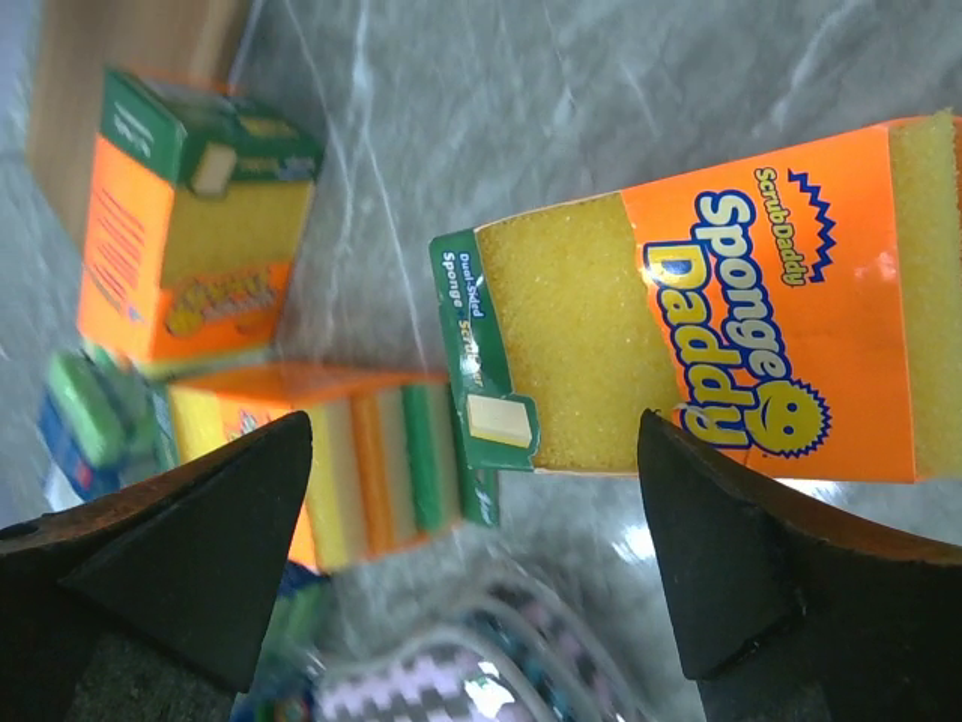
Q1. From the viewpoint of someone standing in front of the camera but facing away from the lens, on which side, left or right, does the orange-sleeved sponge pack near column 767, row 300 sit relative to the orange pack near column 202, row 184?
A1. right

Q2. If you slide a sheet of paper up over the printed photo from its bottom edge, which of the orange-sleeved sponge pack near column 767, row 300 or the orange pack near column 202, row 184 gets hidden first?
A2. the orange-sleeved sponge pack

Q3. If the image were flipped so that left becomes right, which side of the orange pack near column 202, row 184 would the orange-sleeved sponge pack near column 767, row 300 be on, right or left?
A3. left

